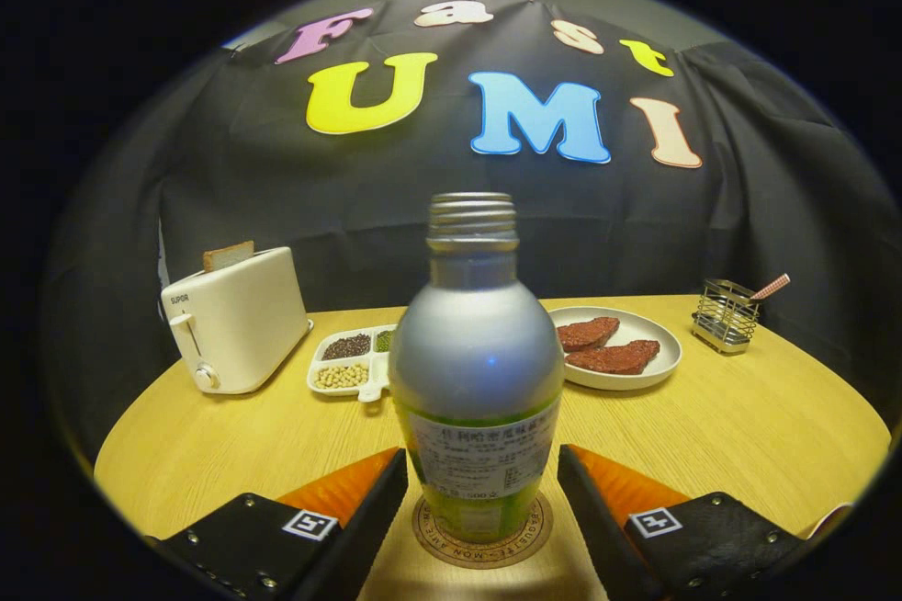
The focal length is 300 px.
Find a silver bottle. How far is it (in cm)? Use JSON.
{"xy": [476, 361], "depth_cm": 7.6}
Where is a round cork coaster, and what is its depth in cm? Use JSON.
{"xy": [485, 552], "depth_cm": 12.5}
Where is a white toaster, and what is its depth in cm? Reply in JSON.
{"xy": [236, 319], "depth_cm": 24.1}
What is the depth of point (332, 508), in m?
0.079
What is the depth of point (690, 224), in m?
0.625
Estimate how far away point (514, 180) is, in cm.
54.7
